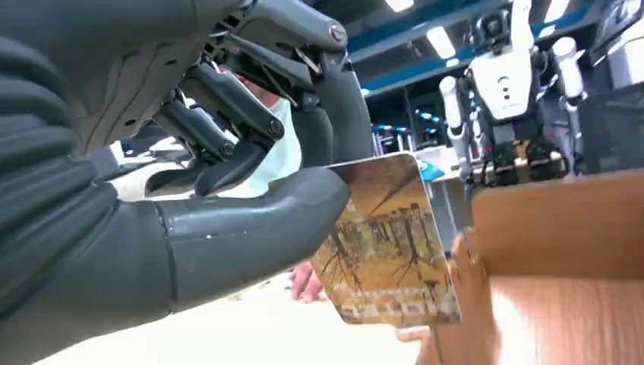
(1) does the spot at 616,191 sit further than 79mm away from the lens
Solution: Yes
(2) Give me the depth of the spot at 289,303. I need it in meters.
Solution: 0.490m
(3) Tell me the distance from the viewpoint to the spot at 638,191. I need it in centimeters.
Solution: 18.4cm
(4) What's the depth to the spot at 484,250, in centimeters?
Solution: 22.0cm
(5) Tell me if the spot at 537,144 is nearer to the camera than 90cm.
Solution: No
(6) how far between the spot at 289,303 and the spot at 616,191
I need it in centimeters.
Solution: 41.0cm
